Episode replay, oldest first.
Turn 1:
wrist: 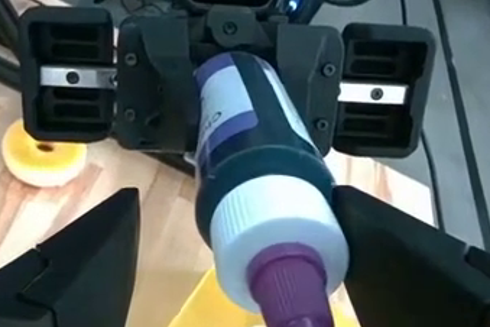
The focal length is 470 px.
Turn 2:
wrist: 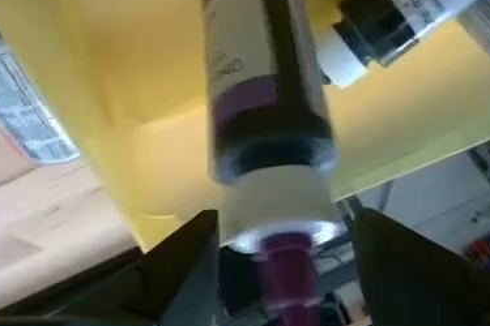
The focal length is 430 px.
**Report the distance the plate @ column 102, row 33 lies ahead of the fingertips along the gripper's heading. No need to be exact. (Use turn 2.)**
0.06 m forward.

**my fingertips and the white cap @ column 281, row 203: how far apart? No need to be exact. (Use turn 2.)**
approx 0.01 m

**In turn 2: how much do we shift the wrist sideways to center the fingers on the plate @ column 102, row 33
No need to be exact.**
Around 0.06 m left.

